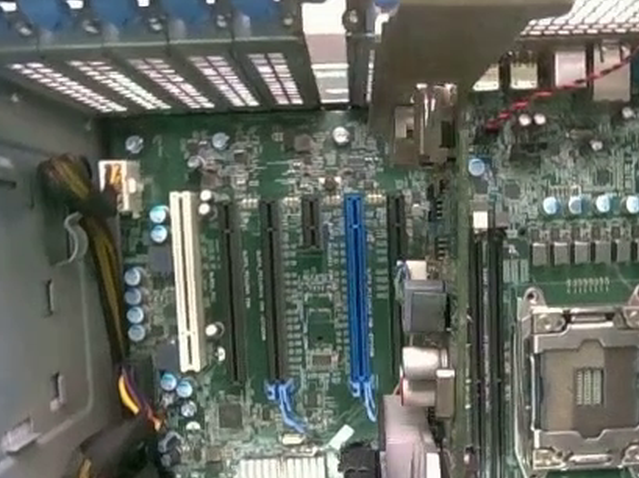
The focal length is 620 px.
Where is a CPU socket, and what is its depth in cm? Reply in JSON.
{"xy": [588, 363], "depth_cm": 31.0}
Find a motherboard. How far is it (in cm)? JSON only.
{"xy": [275, 227], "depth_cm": 29.8}
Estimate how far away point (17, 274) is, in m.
0.226
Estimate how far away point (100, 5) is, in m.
0.178
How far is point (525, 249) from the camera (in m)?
0.307
